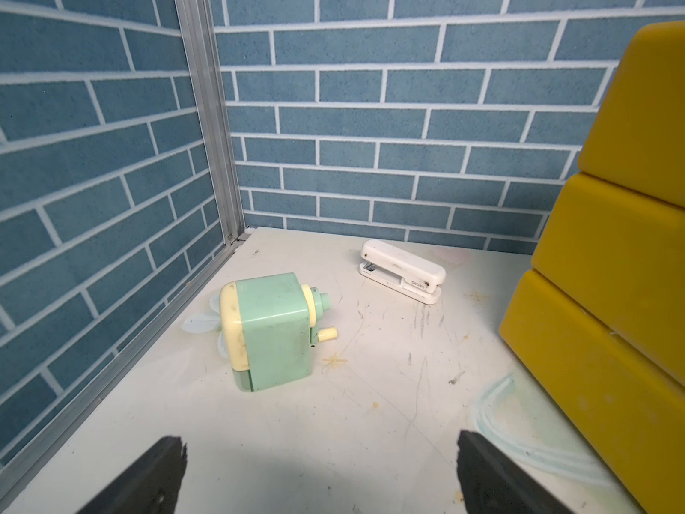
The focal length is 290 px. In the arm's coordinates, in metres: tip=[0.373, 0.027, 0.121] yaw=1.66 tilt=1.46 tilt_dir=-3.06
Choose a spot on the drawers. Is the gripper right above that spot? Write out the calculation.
Drawers: pixel (628, 267)
Going straight down, the gripper lands: below the picture
Offset right in the picture ~ 0.190 m
Offset up in the picture ~ 0.097 m
Picture right, in the arm's axes = (cos(yaw), sin(yaw)) = (cos(1.66), sin(1.66)) = (-0.089, 0.996)
Picture up, in the arm's axes = (-sin(yaw), cos(yaw)) = (-0.996, -0.089)
Move = offset right * picture right + offset up * picture up = 0.190 * (-0.089, 0.996) + 0.097 * (-0.996, -0.089) = (-0.114, 0.181) m
Goal = tip + move = (0.373, 0.027) + (-0.114, 0.181) = (0.259, 0.208) m
Distance to move = sqrt((-0.114)**2 + 0.181**2) = 0.214 m
Lined up (within 0.02 m)? 0.214 >= 0.02, so no
